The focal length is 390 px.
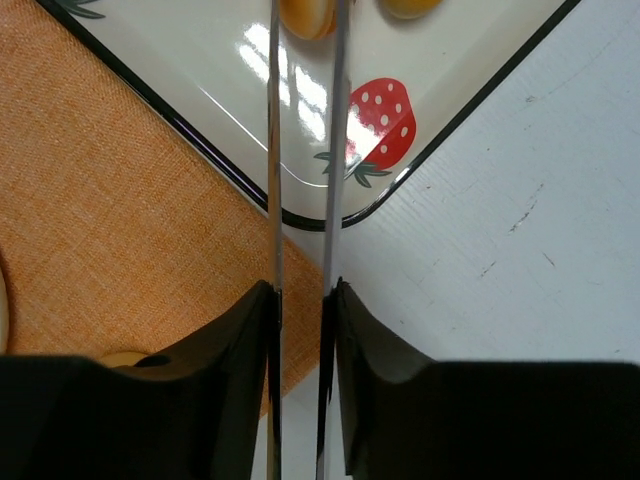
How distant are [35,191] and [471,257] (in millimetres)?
257

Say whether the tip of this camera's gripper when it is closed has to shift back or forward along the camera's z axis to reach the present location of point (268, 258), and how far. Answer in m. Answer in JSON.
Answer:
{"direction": "forward", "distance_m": 0.069}

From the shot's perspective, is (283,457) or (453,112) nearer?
(453,112)

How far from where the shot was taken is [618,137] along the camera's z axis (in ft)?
0.74

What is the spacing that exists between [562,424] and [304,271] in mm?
192

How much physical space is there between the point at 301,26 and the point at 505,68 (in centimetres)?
10.6

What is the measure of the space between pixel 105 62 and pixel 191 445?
207 mm

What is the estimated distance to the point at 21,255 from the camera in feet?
0.74

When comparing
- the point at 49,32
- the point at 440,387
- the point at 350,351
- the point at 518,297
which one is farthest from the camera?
the point at 518,297

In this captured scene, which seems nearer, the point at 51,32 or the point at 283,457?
the point at 51,32

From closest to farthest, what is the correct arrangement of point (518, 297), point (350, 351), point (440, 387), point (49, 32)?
1. point (440, 387)
2. point (350, 351)
3. point (49, 32)
4. point (518, 297)

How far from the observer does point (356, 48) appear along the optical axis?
8.29 inches

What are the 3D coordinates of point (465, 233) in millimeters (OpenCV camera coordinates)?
(88, -8, 237)

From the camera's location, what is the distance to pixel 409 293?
24.4 centimetres

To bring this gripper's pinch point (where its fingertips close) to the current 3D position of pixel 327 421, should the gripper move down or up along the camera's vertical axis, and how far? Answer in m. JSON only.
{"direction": "down", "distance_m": 0.096}

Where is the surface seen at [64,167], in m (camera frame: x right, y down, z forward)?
(-0.141, -0.043, 0.214)

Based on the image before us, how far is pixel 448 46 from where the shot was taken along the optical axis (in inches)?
8.27

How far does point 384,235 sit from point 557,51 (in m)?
0.14

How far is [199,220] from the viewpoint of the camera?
8.48 inches

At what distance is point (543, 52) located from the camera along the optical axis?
21.5 centimetres

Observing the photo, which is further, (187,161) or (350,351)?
(187,161)

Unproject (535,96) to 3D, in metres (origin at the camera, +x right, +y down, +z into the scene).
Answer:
(0.122, -0.085, 0.221)

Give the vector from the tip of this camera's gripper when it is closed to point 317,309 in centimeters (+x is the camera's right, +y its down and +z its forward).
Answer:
(0.5, 2.0, 7.5)

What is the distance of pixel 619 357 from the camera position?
257mm

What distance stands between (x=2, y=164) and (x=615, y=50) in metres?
0.35

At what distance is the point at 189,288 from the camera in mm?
229

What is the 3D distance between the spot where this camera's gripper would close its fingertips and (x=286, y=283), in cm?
7.5
